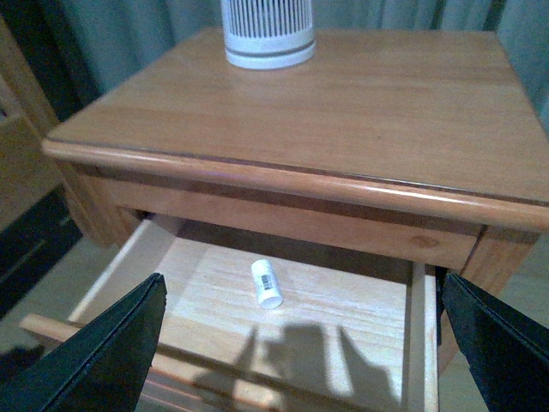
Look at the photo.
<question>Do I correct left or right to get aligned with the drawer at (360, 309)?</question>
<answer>right</answer>
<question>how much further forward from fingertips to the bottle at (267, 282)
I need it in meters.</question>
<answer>~0.238 m</answer>
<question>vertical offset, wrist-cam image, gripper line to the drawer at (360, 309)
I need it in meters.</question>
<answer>down: 0.236 m</answer>
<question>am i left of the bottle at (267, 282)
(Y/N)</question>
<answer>N</answer>
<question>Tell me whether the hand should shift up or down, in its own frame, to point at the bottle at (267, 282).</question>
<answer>down</answer>
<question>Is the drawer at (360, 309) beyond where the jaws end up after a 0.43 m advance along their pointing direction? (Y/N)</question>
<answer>N</answer>
